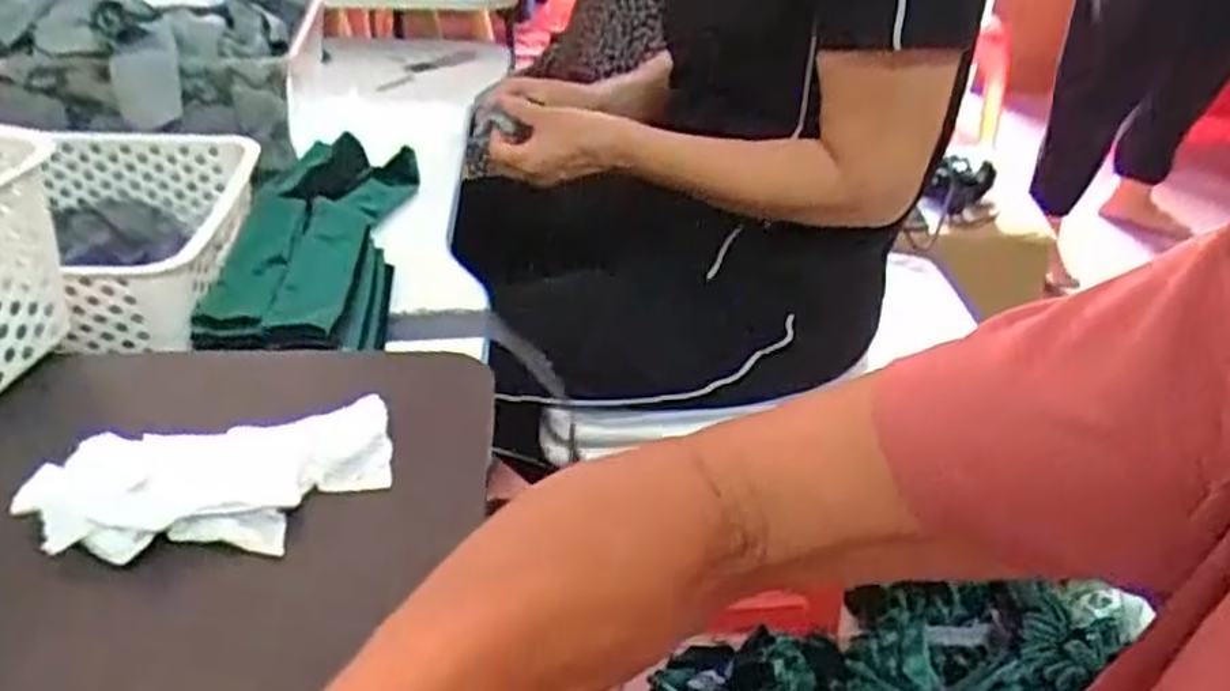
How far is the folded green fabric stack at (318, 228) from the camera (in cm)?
80.1
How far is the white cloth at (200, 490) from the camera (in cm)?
45.4
